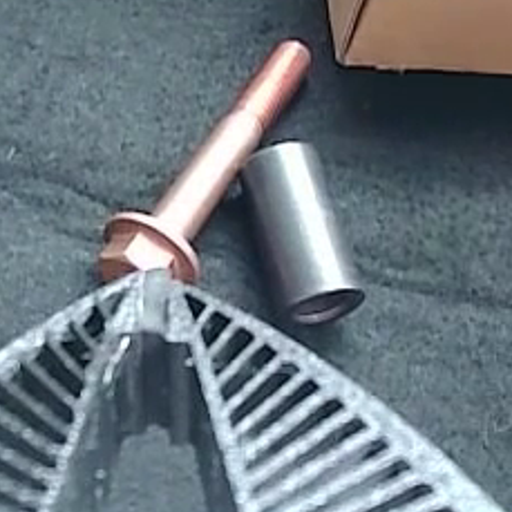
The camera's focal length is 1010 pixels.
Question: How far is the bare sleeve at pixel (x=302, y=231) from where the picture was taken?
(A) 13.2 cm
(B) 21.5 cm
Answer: (B) 21.5 cm

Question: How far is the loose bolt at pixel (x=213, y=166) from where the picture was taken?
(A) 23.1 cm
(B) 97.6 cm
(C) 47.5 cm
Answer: (A) 23.1 cm

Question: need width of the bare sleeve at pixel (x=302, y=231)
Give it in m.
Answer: 0.018 m.

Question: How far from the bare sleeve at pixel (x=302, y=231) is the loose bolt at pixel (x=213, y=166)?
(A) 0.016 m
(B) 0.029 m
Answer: (B) 0.029 m

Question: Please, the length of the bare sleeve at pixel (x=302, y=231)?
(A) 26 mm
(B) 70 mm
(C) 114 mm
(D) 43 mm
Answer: (D) 43 mm

